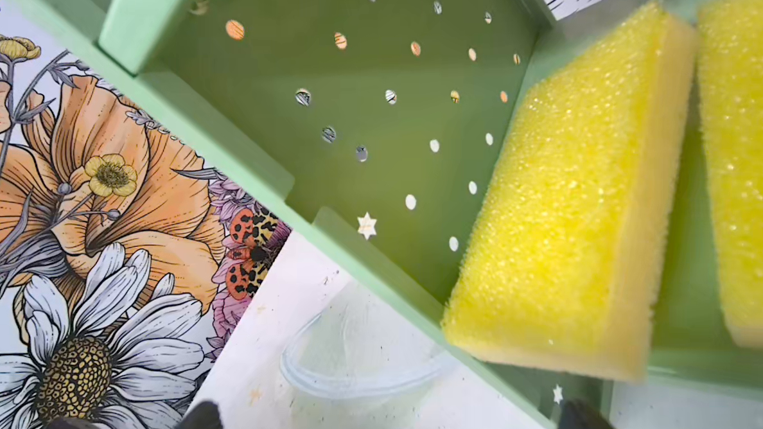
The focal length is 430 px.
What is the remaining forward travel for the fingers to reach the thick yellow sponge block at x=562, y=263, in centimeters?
Approx. 3.6 cm.
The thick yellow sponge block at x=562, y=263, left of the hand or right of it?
Right.
